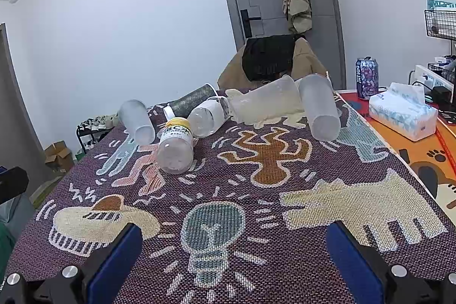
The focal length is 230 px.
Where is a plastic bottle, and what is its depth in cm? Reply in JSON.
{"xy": [175, 150], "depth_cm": 37.4}
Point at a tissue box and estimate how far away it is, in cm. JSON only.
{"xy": [399, 107], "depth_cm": 36.0}
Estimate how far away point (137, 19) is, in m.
1.614
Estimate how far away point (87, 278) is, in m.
0.064
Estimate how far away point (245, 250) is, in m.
0.235
